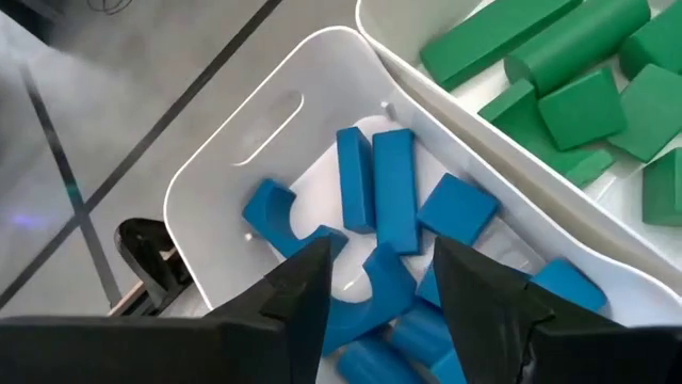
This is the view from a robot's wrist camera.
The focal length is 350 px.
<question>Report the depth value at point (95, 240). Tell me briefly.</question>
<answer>The camera sees point (95, 240) at a depth of 1.62 meters.</answer>
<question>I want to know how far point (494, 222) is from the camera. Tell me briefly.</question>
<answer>Point (494, 222) lies at roughly 0.19 meters from the camera.</answer>
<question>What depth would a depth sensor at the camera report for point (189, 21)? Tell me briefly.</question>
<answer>From where the picture was taken, point (189, 21) is about 1.73 meters away.</answer>
